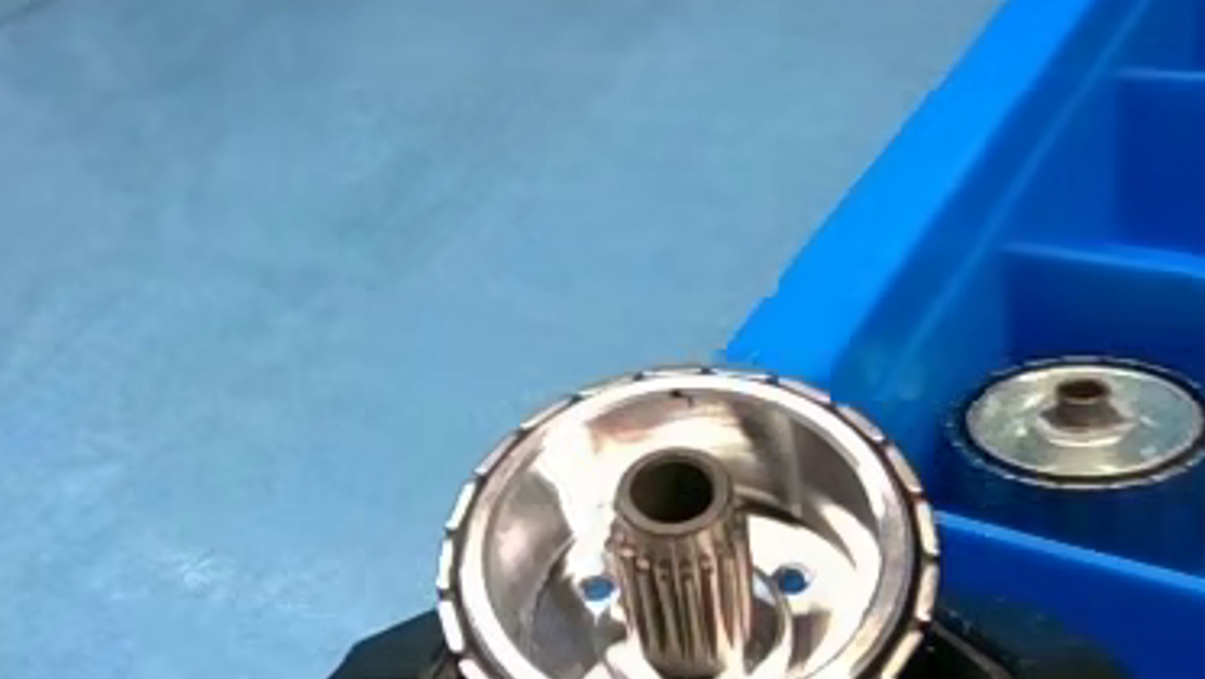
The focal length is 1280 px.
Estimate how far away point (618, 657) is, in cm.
9.3
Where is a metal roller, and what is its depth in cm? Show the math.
Location: (689, 573)
Opposite edges: (444, 627), (925, 627)
Size in pixels = 925 − 444 = 481 px
Real size ≈ 3.4 cm
Distance = focal length × real size / size in pixels = 1280 × 3.4 / 481 = 9.0 cm
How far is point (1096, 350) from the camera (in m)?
0.195
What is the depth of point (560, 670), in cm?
9.3
